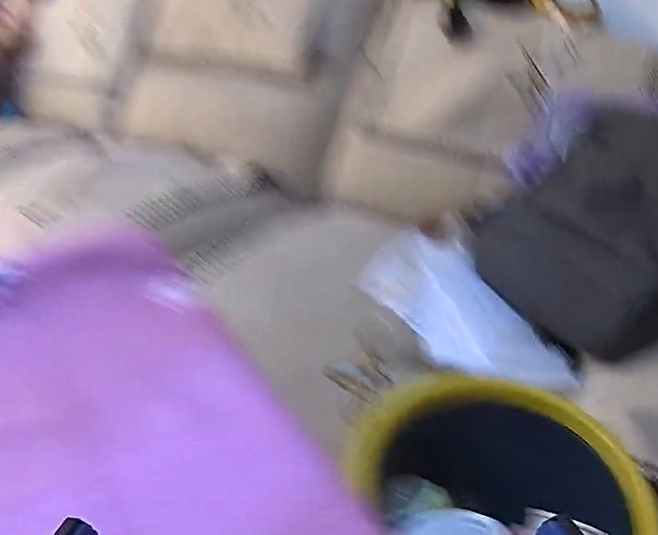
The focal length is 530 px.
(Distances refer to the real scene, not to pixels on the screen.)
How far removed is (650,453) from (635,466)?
13.3 centimetres

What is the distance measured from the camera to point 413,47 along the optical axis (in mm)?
1143

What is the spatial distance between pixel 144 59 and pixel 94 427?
1.49m

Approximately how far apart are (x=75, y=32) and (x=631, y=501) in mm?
1973

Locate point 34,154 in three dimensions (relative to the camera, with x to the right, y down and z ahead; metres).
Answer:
(-0.841, -0.367, 1.367)

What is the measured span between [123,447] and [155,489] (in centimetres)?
3.3

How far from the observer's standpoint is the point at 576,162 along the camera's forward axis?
2.563ft

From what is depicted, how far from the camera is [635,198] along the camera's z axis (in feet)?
2.27

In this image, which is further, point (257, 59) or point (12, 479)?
point (257, 59)

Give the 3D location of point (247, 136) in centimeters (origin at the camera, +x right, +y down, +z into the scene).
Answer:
(-20.1, -33.7, 131.8)

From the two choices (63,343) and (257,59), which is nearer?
(63,343)

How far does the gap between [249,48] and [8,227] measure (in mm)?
735

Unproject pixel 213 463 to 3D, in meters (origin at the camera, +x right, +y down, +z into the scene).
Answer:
(-0.059, 0.097, 0.251)

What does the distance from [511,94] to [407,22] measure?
1.015 ft

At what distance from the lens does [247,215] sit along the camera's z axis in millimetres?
1104

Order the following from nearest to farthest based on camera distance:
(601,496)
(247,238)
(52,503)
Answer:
(52,503) → (601,496) → (247,238)

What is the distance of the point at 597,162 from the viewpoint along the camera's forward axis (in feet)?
2.47

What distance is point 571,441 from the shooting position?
0.39m

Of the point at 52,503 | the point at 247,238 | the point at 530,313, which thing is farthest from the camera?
the point at 247,238

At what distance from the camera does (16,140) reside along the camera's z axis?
147.2cm

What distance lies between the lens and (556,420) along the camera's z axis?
1.303ft

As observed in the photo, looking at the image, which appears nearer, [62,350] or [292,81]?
[62,350]

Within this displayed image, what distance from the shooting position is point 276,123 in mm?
1282
